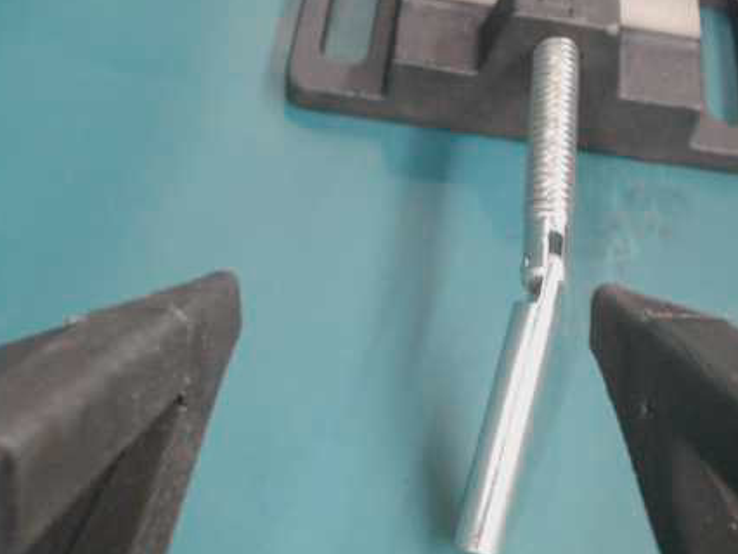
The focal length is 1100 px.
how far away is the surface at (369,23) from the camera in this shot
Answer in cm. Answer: 38.5 centimetres
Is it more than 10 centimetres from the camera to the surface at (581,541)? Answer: yes
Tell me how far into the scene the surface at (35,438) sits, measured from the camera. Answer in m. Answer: 0.096 metres
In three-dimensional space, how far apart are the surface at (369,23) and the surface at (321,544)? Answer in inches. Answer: 7.4 inches
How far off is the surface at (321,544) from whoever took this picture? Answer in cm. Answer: 28.1 centimetres
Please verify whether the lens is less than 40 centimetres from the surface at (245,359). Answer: yes
